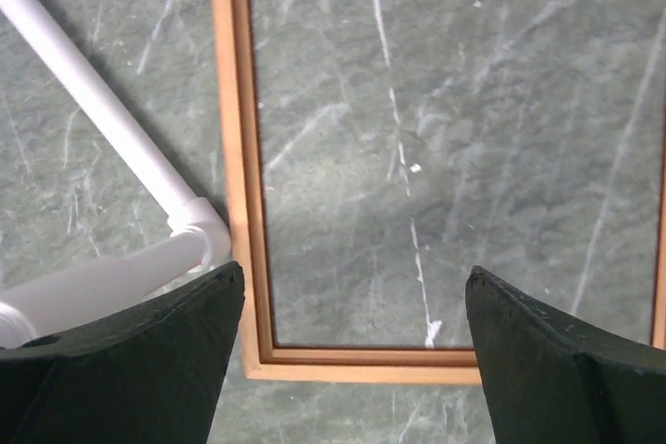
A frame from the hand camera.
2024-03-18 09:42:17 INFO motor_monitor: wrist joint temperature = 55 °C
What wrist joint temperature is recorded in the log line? The recorded wrist joint temperature is 55 °C.
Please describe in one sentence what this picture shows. The picture shows a brown rectangular frame and a white jointed pipe on a grey veined surface, with two dark gripper fingers at the lower edge.
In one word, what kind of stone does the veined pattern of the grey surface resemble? Marble
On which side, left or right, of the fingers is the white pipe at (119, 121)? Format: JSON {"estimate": "left"}
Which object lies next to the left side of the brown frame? A white pipe with a bend lies next to the left side of the brown frame.
